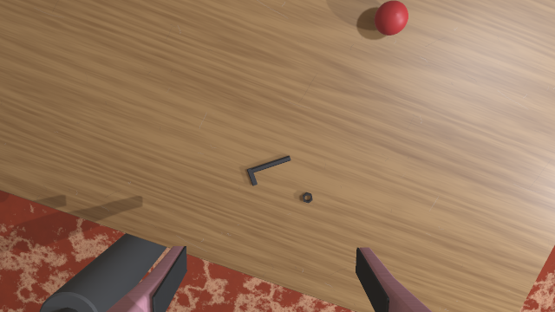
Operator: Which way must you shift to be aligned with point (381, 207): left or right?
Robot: Right.
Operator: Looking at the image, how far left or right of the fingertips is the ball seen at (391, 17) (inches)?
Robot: About 5.5 inches right, I think.
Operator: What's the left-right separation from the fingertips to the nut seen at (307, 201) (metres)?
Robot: 0.048 metres right or so.
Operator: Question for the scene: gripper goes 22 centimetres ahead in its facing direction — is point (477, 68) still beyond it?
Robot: yes
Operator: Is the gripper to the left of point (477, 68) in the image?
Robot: yes
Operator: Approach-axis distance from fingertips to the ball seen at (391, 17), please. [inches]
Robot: Looks like 9.8 inches.
